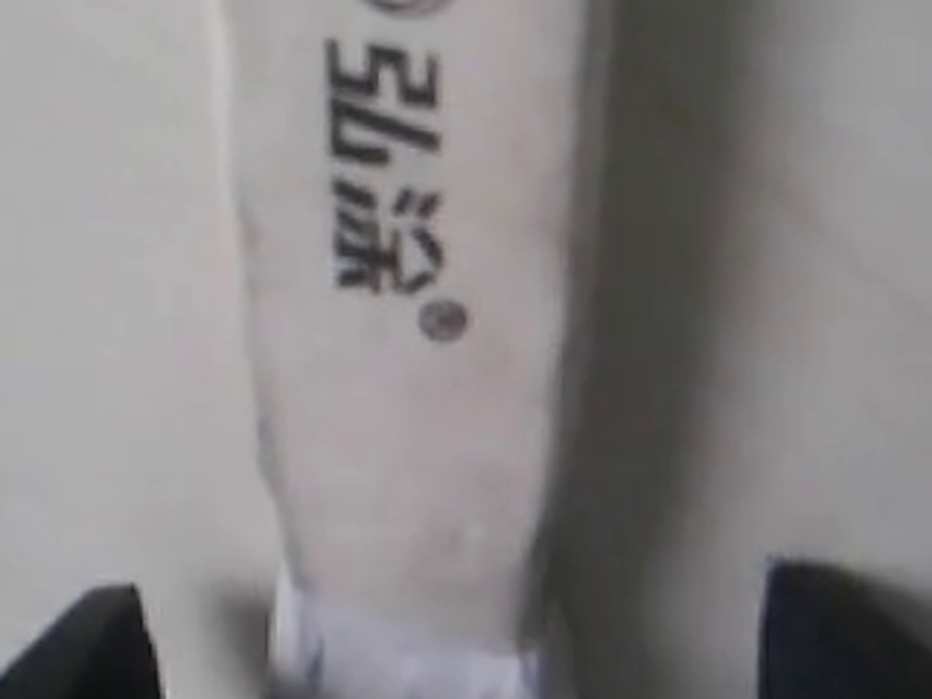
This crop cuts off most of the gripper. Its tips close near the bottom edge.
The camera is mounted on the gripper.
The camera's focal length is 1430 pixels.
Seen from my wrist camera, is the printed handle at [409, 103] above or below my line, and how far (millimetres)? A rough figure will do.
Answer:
Up by 51 mm.
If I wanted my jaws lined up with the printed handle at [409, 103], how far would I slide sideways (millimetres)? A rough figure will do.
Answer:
Left by 4 mm.
